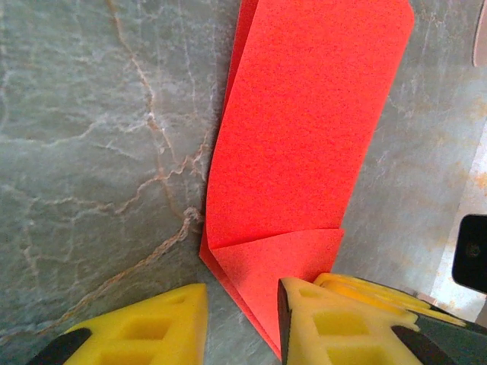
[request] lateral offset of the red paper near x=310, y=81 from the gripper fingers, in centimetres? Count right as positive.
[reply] 2.3
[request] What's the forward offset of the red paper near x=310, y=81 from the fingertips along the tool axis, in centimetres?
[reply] 4.0
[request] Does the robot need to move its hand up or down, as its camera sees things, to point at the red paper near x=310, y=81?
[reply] up
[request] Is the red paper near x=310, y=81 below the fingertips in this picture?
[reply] no
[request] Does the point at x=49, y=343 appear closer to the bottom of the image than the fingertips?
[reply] yes
